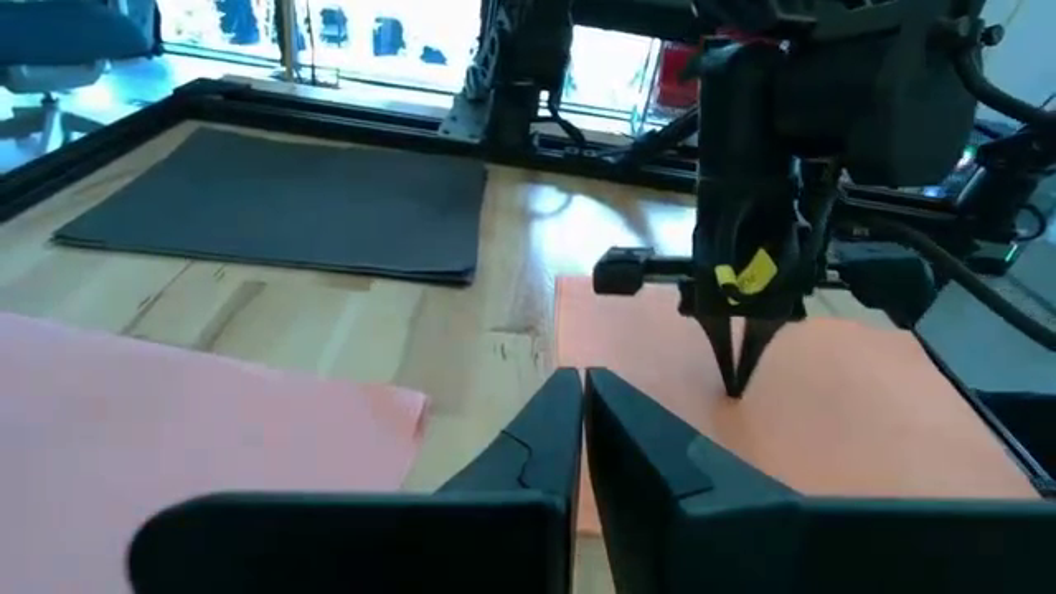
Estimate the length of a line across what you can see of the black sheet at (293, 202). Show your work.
Actual span: about 30.4 cm
Endpoints: (128, 186), (479, 221)
Apparent span = sqrt((479 - 128)^2 + (221 - 186)^2) = 353 px
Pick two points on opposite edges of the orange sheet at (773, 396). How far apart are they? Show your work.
Actual span: about 31.6 cm
Endpoints: (557, 356), (995, 438)
Apparent span = sqrt((995 - 557)^2 + (438 - 356)^2) = 446 px
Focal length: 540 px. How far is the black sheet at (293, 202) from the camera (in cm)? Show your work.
Distance from the camera = focal length * actual span / apparent span = 540 * 30.4 / 353 = 46.5 cm
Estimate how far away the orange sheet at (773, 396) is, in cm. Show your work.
Distance from the camera = focal length * actual span / apparent span = 540 * 31.6 / 446 = 38.3 cm
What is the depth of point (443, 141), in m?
0.61
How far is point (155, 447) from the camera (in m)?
0.27
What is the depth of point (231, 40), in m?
2.89
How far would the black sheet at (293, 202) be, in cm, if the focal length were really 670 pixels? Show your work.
Distance from the camera = focal length * actual span / apparent span = 670 * 30.4 / 353 = 57.7 cm
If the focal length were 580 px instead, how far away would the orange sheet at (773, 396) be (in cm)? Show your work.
Distance from the camera = focal length * actual span / apparent span = 580 * 31.6 / 446 = 41.1 cm
